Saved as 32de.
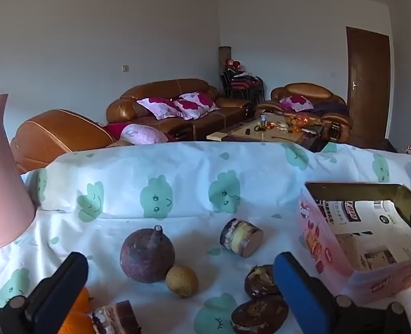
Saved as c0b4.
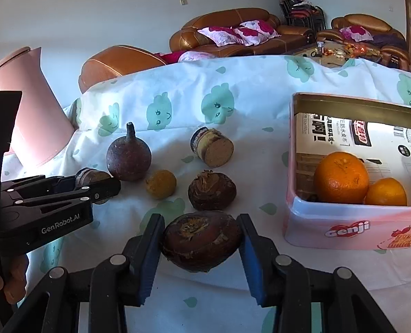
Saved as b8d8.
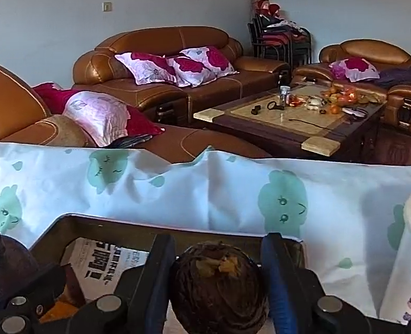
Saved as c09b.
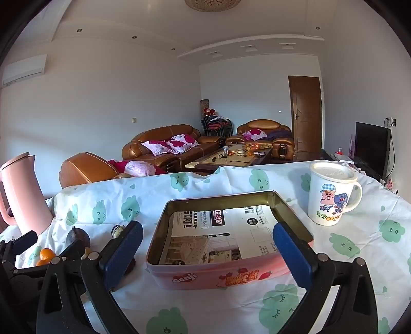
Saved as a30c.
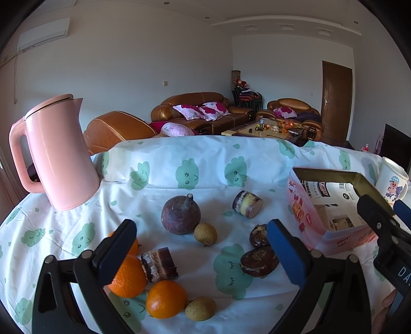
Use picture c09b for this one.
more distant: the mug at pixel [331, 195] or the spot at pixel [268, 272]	The mug at pixel [331, 195].
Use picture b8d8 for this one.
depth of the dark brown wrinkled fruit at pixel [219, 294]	0.10 m.
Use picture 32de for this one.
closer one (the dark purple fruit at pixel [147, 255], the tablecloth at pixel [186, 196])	The dark purple fruit.
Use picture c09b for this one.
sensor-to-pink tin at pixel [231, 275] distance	0.15 m.
